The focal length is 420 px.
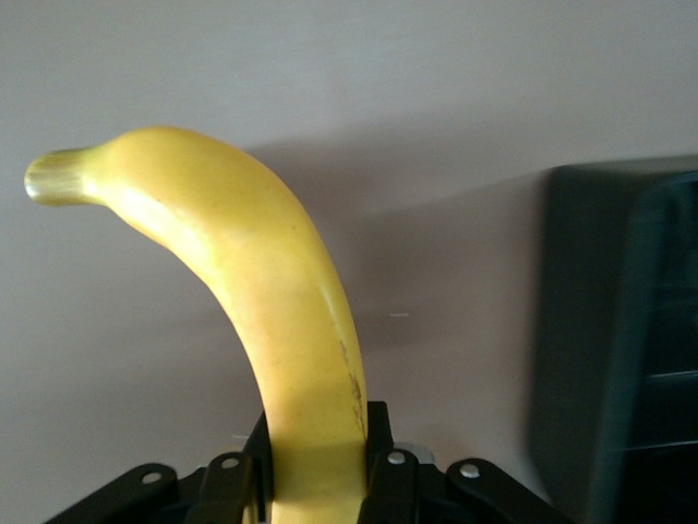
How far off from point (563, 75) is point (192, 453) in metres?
0.344

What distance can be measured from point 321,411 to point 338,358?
0.66 inches

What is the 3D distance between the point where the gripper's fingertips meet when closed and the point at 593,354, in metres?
0.134

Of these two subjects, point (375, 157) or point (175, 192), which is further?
point (375, 157)

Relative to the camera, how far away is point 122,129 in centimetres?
23.1

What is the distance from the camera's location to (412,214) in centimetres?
25.6

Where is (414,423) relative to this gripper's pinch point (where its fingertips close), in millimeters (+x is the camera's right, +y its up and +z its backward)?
(56, -51, -143)

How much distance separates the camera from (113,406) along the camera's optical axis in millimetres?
289

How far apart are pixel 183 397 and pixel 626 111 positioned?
33.2cm

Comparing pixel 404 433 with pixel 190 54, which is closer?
pixel 190 54

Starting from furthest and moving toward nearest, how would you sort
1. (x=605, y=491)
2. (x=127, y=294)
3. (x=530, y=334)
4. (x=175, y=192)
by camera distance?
(x=530, y=334) > (x=127, y=294) > (x=605, y=491) > (x=175, y=192)

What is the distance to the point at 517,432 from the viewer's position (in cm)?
31.3

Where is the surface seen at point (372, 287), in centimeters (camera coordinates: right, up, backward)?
(1.3, -1.3, -27.0)

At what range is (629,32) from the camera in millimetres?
228

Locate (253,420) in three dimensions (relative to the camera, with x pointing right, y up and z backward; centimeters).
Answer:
(-7.0, -10.9, -29.9)

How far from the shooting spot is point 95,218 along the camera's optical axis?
247 mm

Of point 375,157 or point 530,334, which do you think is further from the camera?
point 530,334

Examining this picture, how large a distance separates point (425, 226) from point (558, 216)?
0.074 metres

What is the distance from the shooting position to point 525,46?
22.8 cm

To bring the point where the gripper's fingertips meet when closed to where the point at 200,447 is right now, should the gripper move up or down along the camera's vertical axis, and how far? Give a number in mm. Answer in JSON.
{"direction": "down", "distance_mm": 68}

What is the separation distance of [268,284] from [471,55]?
0.184m

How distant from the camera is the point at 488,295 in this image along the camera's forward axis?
0.276 meters

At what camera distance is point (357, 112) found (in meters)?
0.235

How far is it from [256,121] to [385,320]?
0.475ft

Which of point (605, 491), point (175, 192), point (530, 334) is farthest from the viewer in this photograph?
point (530, 334)

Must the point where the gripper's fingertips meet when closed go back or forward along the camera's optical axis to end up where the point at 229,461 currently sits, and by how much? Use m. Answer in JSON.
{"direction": "back", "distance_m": 0.048}

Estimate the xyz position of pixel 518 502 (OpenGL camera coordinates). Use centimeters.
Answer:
(3.8, -5.4, -9.6)
